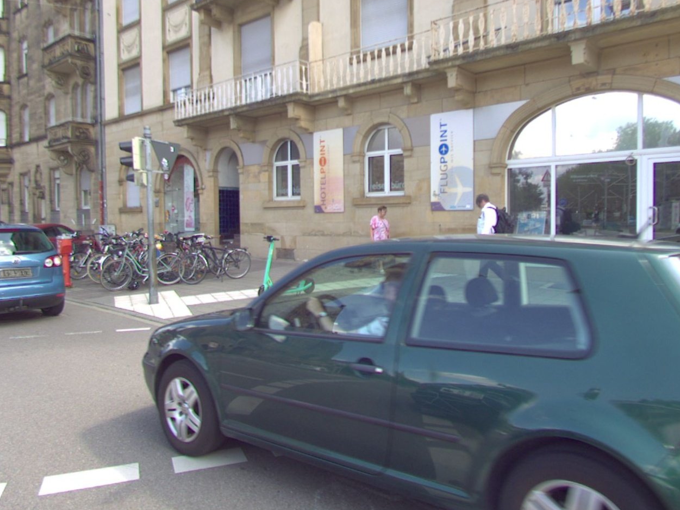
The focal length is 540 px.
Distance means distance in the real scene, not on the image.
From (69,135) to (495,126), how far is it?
63.9 ft

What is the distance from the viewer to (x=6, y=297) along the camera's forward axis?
25.0ft

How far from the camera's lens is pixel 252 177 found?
1704cm

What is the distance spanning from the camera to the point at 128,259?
11973 millimetres

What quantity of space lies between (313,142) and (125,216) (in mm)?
11078

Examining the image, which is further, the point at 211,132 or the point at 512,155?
the point at 211,132

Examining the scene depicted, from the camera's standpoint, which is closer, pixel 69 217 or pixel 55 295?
pixel 55 295

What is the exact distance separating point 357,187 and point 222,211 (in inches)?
252

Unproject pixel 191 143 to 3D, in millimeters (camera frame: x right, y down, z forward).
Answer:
(-5237, -3817, 18955)

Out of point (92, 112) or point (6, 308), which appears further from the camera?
point (92, 112)

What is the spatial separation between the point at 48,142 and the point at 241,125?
44.8ft

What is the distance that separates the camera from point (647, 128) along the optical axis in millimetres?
9956

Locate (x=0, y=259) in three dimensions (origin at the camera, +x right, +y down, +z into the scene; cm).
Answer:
(-482, 5, 766)

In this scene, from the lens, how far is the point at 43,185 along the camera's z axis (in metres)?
28.0

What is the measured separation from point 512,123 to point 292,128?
263 inches

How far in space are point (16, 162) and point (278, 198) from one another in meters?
21.7

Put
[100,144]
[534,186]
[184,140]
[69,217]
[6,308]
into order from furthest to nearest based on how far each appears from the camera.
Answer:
[69,217] > [100,144] > [184,140] > [534,186] > [6,308]

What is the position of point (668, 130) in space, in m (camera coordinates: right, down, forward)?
(5.91, -2.18, 9.70)

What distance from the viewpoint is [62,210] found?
2654 cm

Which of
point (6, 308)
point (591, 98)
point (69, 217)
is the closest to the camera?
point (6, 308)

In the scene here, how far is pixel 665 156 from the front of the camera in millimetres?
9799

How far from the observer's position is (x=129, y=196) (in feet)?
74.1

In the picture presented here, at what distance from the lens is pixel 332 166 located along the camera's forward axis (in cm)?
1476
